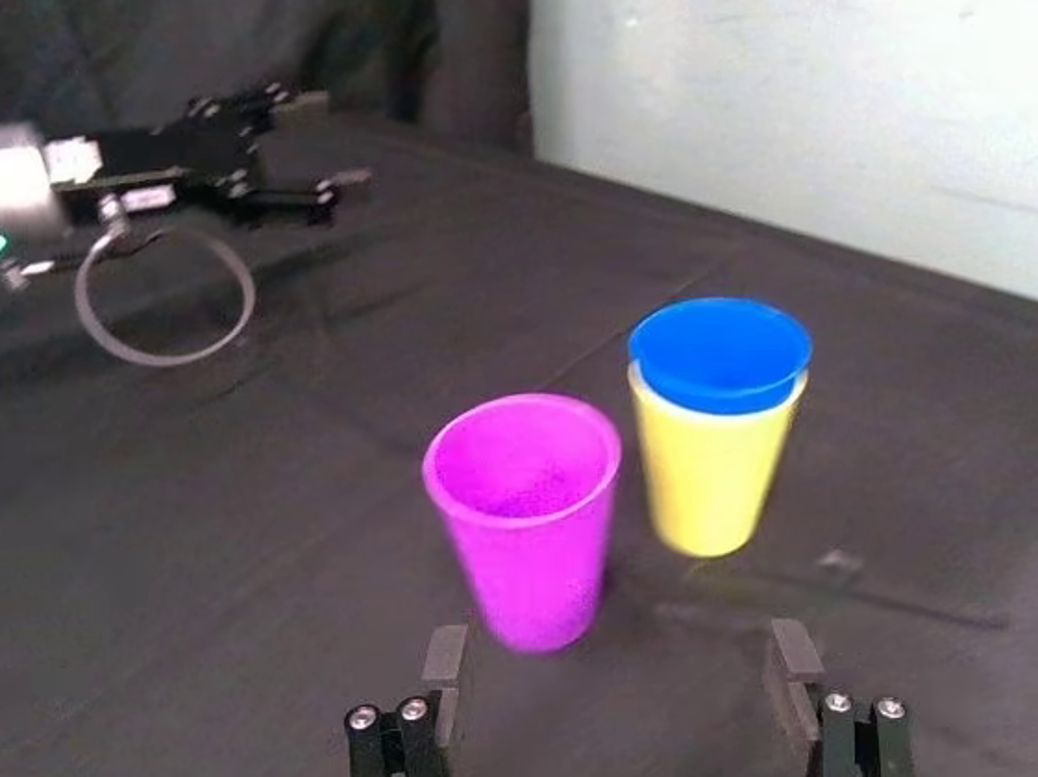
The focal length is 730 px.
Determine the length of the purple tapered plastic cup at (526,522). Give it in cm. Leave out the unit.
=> 9.1
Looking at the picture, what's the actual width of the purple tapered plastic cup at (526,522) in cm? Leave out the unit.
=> 5.6
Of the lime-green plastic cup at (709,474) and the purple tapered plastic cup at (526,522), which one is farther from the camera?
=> lime-green plastic cup
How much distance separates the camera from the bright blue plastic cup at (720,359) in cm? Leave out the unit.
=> 30.3
